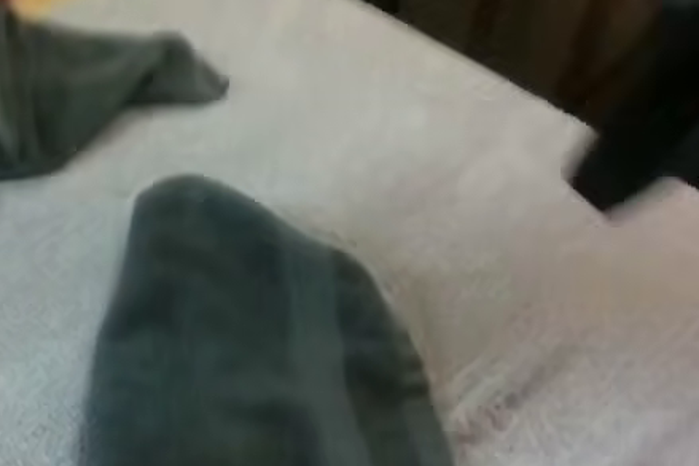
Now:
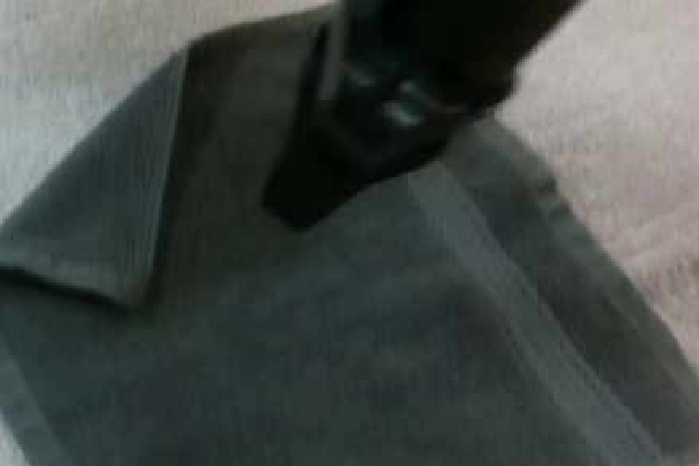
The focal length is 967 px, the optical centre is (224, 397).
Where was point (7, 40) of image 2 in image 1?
out of view
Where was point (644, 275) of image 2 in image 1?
[467, 418]
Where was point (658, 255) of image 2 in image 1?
[475, 396]
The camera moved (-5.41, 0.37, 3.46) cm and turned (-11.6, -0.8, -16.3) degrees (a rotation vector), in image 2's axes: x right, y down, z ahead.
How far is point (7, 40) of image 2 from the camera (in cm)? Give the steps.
Match in image 1: out of view, so can't triangulate
Depth by eye ≈ 41.3 cm
